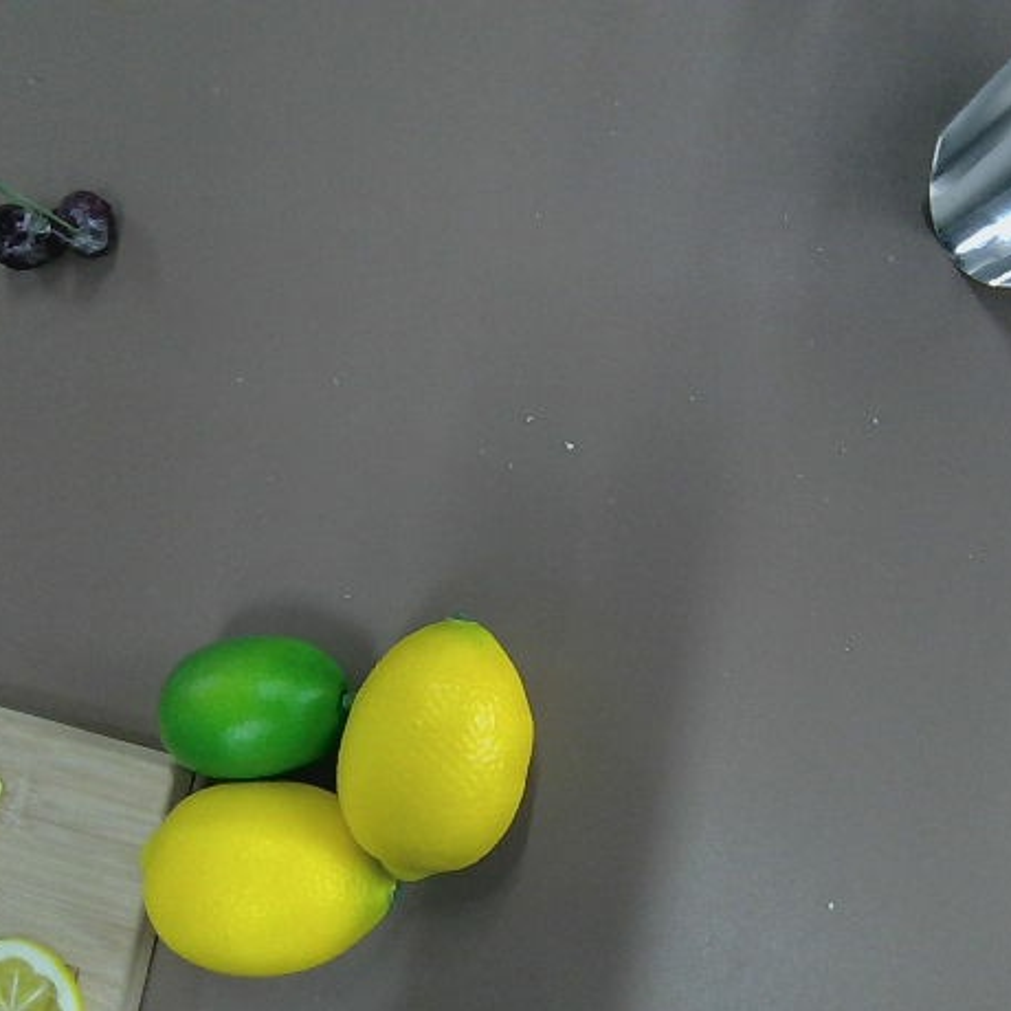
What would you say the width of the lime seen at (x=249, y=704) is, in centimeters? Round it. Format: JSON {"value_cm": 6}
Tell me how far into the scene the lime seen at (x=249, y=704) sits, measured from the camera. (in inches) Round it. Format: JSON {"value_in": 14}
